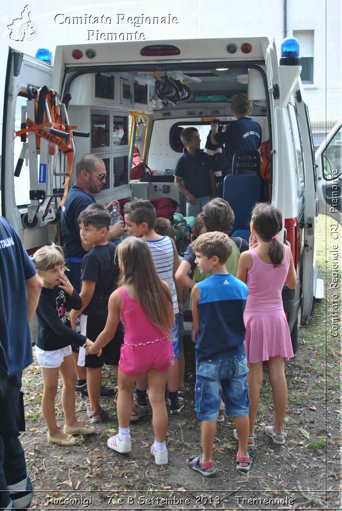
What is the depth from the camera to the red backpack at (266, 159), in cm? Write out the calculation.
Opposite edges: (267, 140), (268, 183)
Actual size across the view ≈ 38.4 cm
Size in pixels = √((268 − 267)² + (183 − 140)²) = 43 px
Focal length ≈ 520 px
Distance = focal length × actual size / size in pixels = 520 × 38.4 / 43 = 464.4 cm
